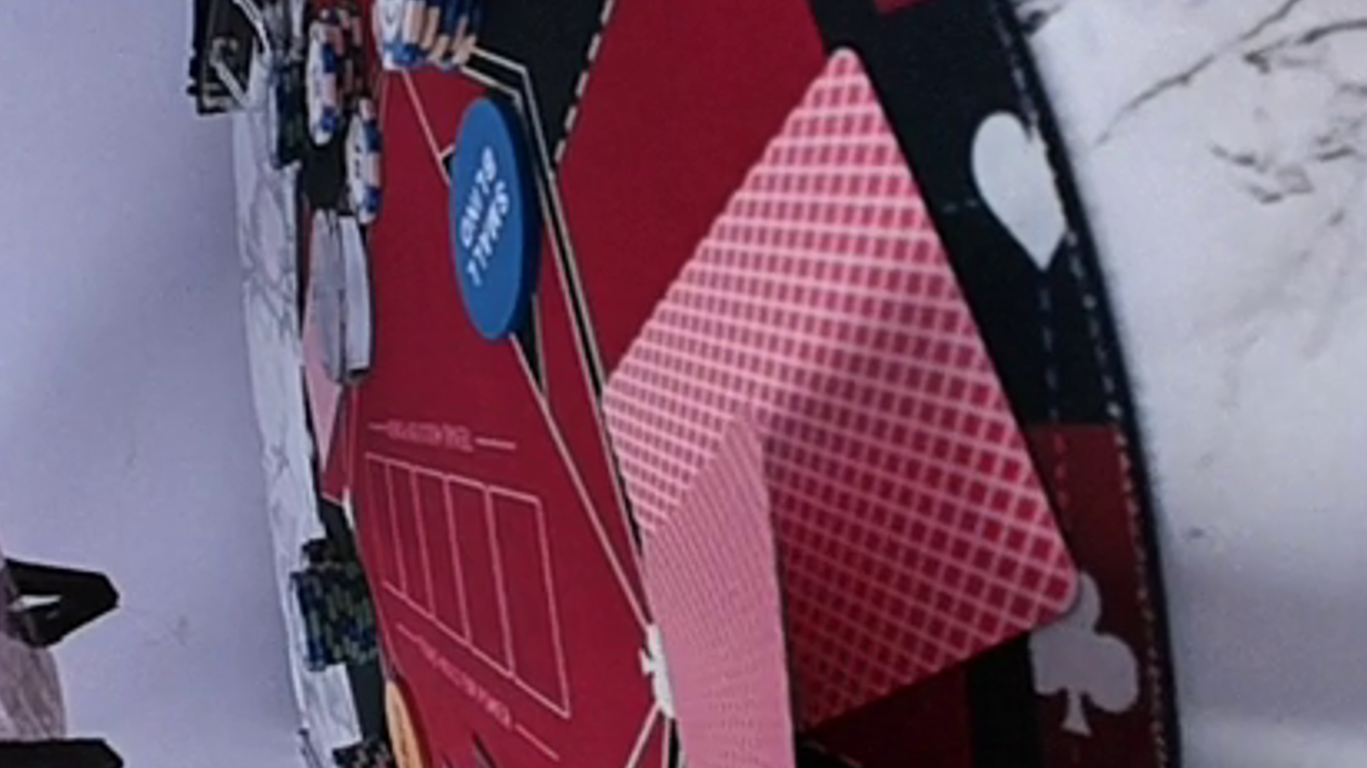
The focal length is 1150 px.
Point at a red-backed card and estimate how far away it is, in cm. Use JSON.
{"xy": [819, 327], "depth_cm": 13.0}
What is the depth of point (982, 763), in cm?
11.3
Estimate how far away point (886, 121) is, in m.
0.116
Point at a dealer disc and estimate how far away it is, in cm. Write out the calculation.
Location: (493, 177)
Edges: (484, 98), (505, 333)
Span in pixels = √((505 - 484)² + (333 - 98)²) = 236 px
True span ≈ 4.6 cm
Depth = focal length · true span / span in pixels = 1150 · 4.6 / 236 = 22.4 cm
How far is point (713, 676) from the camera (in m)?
0.155
